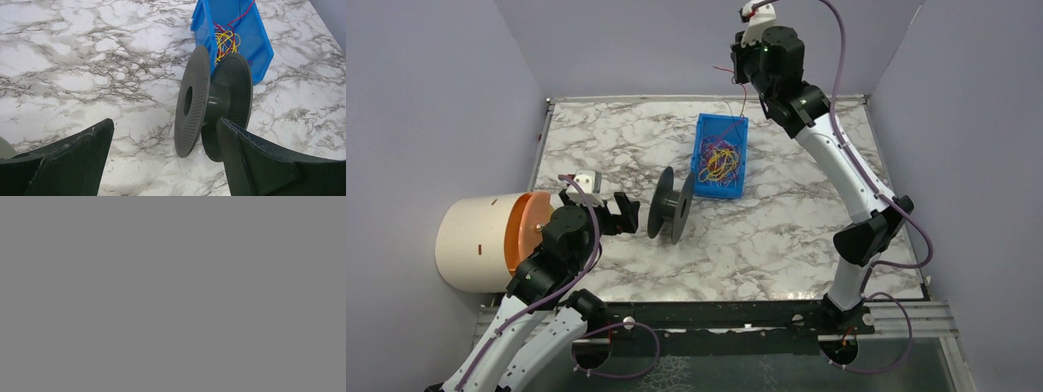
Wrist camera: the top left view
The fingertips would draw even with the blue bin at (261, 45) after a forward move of 29.5 cm.
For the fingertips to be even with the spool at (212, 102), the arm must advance 10.1 cm.
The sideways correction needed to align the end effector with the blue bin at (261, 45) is 22.2 cm to the right.
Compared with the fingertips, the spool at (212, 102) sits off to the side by 7.0 cm to the right.
